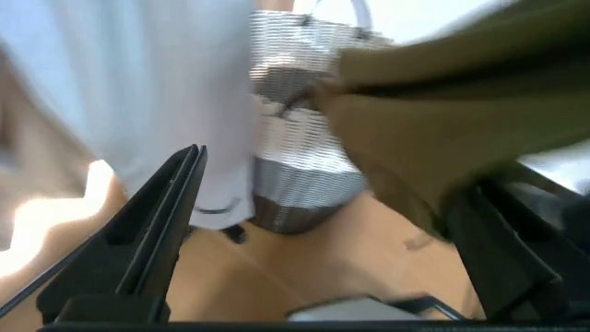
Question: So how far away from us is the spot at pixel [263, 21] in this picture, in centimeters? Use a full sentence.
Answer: The distance between the lens and the spot at pixel [263, 21] is 70.4 centimeters.

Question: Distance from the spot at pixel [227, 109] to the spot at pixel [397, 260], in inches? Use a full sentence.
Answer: The distance from the spot at pixel [397, 260] to the spot at pixel [227, 109] is 28.5 inches.

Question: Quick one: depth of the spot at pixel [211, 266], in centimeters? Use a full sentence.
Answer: The spot at pixel [211, 266] sits 77.4 centimeters from the camera.

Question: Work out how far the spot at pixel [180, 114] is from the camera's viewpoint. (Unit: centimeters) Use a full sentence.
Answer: From the viewpoint of this photo, the spot at pixel [180, 114] is 39.6 centimeters away.

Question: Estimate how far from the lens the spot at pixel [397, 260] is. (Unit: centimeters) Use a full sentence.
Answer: Along the camera's viewing axis, the spot at pixel [397, 260] is 88.2 centimeters out.

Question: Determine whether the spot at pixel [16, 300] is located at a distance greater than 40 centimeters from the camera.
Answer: yes

